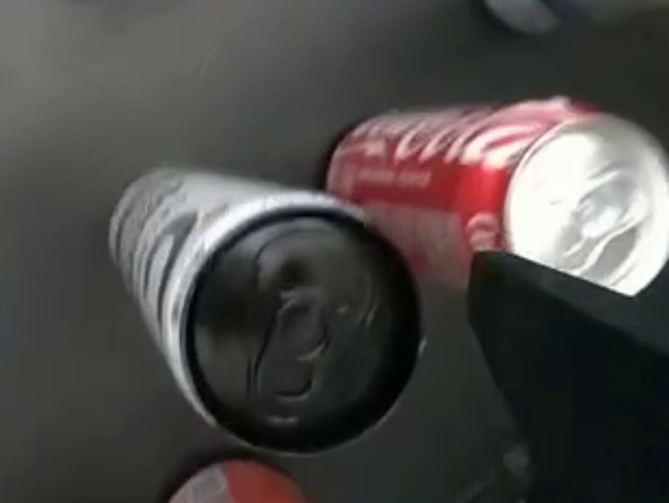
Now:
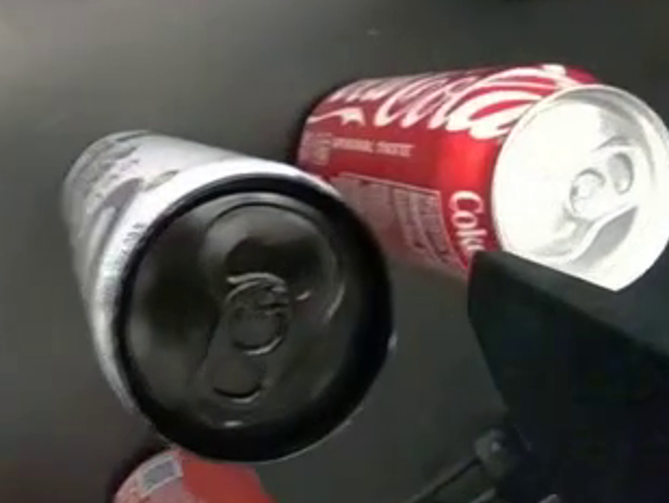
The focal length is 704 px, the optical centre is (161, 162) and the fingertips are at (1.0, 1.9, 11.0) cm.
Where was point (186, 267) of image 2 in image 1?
[242, 286]
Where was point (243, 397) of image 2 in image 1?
[297, 396]
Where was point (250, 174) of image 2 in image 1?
[293, 205]
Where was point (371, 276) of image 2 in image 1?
[400, 290]
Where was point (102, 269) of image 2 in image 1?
[168, 290]
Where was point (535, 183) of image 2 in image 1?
[544, 206]
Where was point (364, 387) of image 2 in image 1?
[399, 385]
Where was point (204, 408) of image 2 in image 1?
[264, 407]
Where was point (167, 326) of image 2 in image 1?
[228, 337]
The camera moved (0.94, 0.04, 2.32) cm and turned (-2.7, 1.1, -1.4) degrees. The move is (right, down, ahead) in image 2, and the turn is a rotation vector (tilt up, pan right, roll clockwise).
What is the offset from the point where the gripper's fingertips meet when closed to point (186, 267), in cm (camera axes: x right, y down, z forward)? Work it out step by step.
Match in image 1: (242, 286)
Lens distortion: small
With the camera's turn undone = (242, 286) rotated by (2.7, -1.1, 1.4) degrees = (225, 254)
Disparity in x = 225 - 186 = 39 px
Pixels from centre = 225 - 161 = 64 px
Depth = (focal length * move right - pixels from centre * move ahead) / disparity = (704 * 0.94 - 64 * 2.32) / 39 = (661.76 - 148.48) / 39 = 513.28 / 39 = 13.2 cm
Right of the camera = (x - centre x) * depth / focal length = (186 - 161) * 13.2 / 704 = 0.5 cm
Down from the camera = (y - centre y) * depth / focal length = (267 - 162) * 13.2 / 704 = 2.0 cm
From the fingertips = (right, down, depth) - fingertips = (0.5, 2.0, 13.2) - (1.0, 1.9, 11.0) = (-0.5, 0.1, 2.2) cm
Is that point where the fingertips would close? no
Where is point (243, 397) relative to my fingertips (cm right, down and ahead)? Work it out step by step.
Match in image 1: (297, 396)
Lens distortion: small
With the camera's turn undone = (297, 396) rotated by (2.7, -1.1, 1.4) degrees = (276, 362)
Disparity in y = 362 - 397 = -35 px
Pixels from centre = 362 - 162 = 200 px
Depth = (focal length * move down - pixels from centre * move ahead) / disparity = (704 * 0.04 - 200 * 2.32) / (-35) = (28.16 - 464) / (-35) = -435.84 / (-35) = 12.5 cm
Right of the camera = (x - centre x) * depth / focal length = (243 - 161) * 12.5 / 704 = 1.5 cm
Down from the camera = (y - centre y) * depth / focal length = (397 - 162) * 12.5 / 704 = 4.2 cm
From the fingertips = (right, down, depth) - fingertips = (1.5, 4.2, 12.5) - (1.0, 1.9, 11.0) = (0.5, 2.3, 1.5) cm
Is that point where the fingertips would close? no
